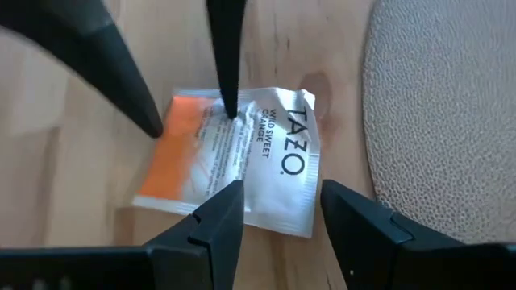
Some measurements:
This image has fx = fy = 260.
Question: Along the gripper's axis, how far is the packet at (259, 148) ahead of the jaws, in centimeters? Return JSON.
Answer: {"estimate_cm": 1.5}

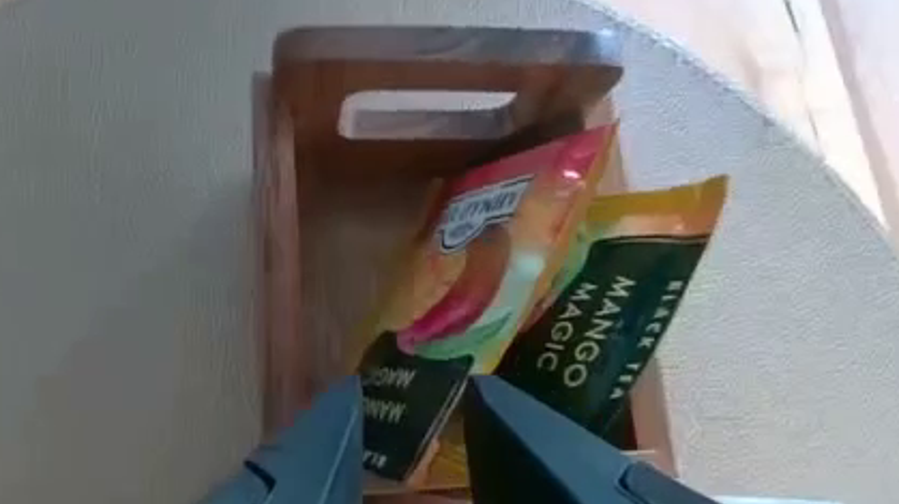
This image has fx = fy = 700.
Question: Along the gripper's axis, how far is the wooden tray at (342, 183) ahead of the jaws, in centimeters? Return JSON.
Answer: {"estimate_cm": 8.2}

